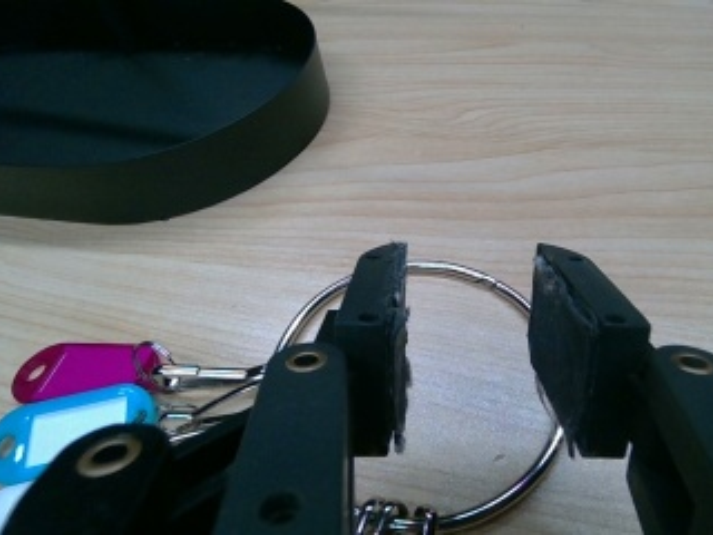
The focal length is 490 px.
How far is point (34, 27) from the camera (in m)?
0.309
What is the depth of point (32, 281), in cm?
18.1
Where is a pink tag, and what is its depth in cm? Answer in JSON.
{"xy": [70, 368], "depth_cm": 14.8}
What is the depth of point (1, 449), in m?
0.135
